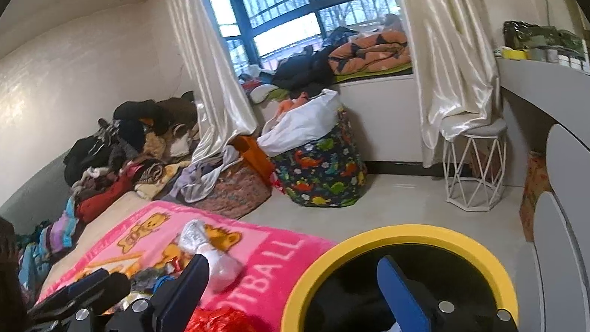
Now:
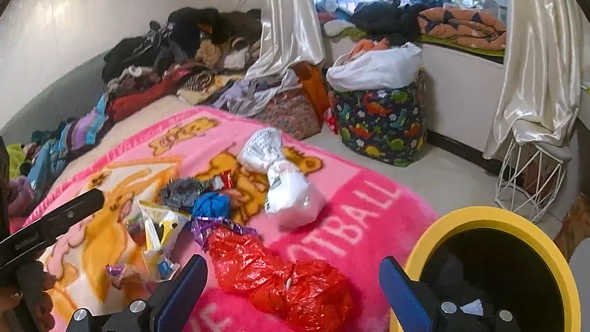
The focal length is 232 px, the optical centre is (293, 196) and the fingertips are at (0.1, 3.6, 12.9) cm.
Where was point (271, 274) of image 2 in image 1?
[199, 322]
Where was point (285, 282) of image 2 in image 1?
[206, 325]
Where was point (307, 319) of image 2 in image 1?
out of view
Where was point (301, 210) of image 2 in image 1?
[219, 277]
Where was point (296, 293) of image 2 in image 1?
[212, 330]
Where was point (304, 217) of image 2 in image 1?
[225, 281]
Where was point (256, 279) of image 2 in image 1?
[192, 326]
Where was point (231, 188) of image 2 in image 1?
[180, 270]
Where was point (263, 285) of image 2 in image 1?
[196, 329]
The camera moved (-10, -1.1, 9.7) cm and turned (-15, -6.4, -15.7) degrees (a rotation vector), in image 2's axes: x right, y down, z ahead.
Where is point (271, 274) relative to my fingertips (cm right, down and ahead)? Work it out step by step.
Match in image 1: (199, 322)
Lens distortion: too large to triangulate
Depth by eye ≈ 18.9 cm
Right of the camera ≈ -1.9 cm
Down from the camera ≈ 6.7 cm
Offset = (right, down, depth) − fingertips = (-1.9, 6.7, 18.9) − (0.1, 3.6, 12.9) = (-2.0, 3.1, 6.0) cm
Between the fingers? no
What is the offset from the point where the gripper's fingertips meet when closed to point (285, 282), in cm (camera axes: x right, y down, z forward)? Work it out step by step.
Match in image 1: (206, 325)
Lens distortion: too large to triangulate
Depth by eye ≈ 17.9 cm
Right of the camera ≈ -0.6 cm
Down from the camera ≈ 7.0 cm
Offset = (right, down, depth) − fingertips = (-0.6, 7.0, 17.9) − (0.1, 3.6, 12.9) = (-0.7, 3.4, 5.0) cm
Between the fingers? no
